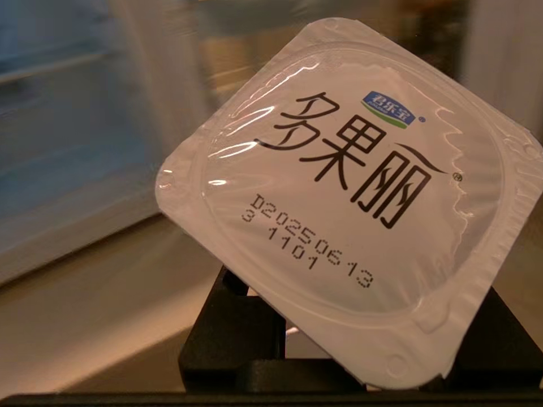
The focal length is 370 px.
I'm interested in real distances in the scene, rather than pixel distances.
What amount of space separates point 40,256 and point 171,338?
20.9cm

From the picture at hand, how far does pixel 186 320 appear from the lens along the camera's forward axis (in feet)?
1.285

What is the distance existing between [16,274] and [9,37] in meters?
0.321

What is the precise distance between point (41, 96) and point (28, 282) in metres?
0.283

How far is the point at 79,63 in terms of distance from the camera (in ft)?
1.893

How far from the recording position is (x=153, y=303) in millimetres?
416

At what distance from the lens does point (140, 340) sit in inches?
15.01

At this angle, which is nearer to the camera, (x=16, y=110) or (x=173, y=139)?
(x=173, y=139)

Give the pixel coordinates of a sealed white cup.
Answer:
(355, 195)

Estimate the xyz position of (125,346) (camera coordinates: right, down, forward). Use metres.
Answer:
(-0.141, 0.140, 0.378)

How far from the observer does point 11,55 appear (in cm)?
54.6

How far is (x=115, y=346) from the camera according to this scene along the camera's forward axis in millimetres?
380

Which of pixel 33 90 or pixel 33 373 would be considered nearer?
pixel 33 373

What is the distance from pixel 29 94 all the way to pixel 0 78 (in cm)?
3.6

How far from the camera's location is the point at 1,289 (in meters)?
0.472

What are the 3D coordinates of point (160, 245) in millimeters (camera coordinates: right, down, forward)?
(-141, 54, 493)

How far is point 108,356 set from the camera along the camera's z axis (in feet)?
1.224
